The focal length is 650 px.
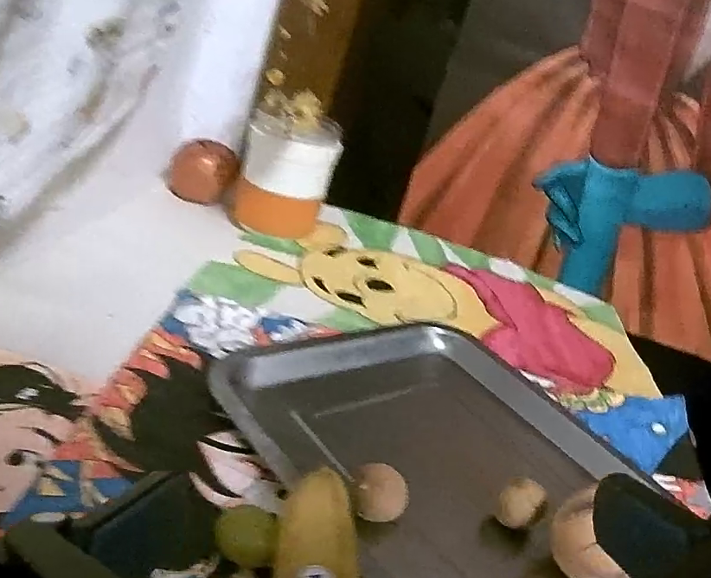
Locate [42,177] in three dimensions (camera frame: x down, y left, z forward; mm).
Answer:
(-72, 198, 369)

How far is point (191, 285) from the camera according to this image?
0.452m

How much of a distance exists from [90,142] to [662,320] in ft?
2.596

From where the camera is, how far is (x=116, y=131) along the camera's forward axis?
1.673 feet

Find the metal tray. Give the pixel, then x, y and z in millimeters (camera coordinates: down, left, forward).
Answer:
(427, 407), at (73, -44, 390)

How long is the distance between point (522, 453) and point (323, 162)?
0.309 meters

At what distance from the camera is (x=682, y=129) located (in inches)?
30.03

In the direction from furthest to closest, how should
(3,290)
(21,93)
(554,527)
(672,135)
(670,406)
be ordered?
(672,135) > (670,406) > (3,290) > (21,93) > (554,527)

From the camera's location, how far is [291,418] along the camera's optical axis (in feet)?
1.142

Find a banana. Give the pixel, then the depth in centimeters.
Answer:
(319,568), 21.3 centimeters

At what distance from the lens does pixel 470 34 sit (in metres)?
0.774

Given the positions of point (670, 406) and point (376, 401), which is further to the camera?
point (670, 406)

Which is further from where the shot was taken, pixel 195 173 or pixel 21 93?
pixel 195 173

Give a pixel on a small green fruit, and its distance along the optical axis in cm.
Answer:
(246, 533), 24.0 cm

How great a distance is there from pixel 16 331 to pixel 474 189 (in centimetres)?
64.5

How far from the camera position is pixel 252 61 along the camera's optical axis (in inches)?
24.44

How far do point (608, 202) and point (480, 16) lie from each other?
0.989 feet

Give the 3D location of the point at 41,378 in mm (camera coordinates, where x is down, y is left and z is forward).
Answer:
(46, 168, 312)

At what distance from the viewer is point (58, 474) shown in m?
0.255

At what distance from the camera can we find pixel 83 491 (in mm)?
252
